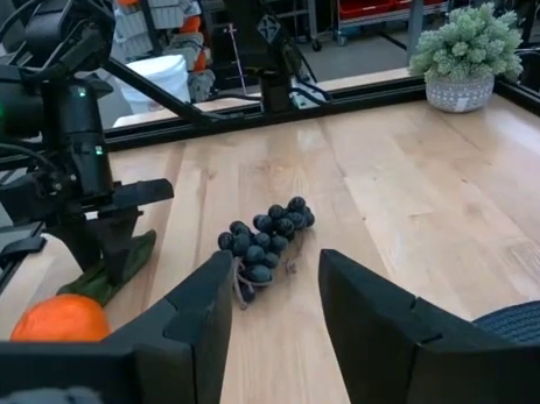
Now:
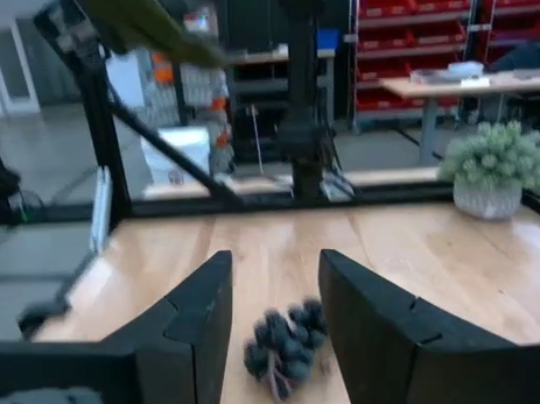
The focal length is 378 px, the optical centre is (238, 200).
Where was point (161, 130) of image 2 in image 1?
[134, 62]
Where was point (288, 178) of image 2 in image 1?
[259, 93]
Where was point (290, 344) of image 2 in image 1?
[253, 249]
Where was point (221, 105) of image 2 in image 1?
[195, 27]
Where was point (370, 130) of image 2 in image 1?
[355, 39]
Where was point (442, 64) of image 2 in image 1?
out of view
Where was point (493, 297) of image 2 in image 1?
[458, 187]
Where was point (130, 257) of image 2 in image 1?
hidden
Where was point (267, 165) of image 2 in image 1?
[252, 86]
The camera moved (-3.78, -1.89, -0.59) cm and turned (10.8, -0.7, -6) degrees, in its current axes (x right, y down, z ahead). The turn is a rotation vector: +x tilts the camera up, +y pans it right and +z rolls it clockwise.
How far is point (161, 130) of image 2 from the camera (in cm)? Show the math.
Match in image 1: (134, 62)
Lens distortion: small
Without the rotation = (134, 62) rotated by (-10.8, 0.7, 6) degrees = (155, 129)
Parallax in x = 155 - 161 = -6 px, too small to triangulate
Depth by eye ~ 254.6 cm
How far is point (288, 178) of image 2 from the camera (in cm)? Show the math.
Match in image 1: (259, 93)
Lens distortion: small
Without the rotation = (259, 93) rotated by (-10.8, 0.7, 6) degrees = (270, 170)
Parallax in x = 270 - 288 = -18 px
Pixels from centre = 270 - 238 = 32 px
Depth = (focal length * move right - pixels from centre * move ahead) / parallax = (378 * (-3.78) - 32 * (-0.59)) / (-18) = (-1428.84 - (-18.88)) / (-18) = -1409.96 / (-18) = 78.3 cm
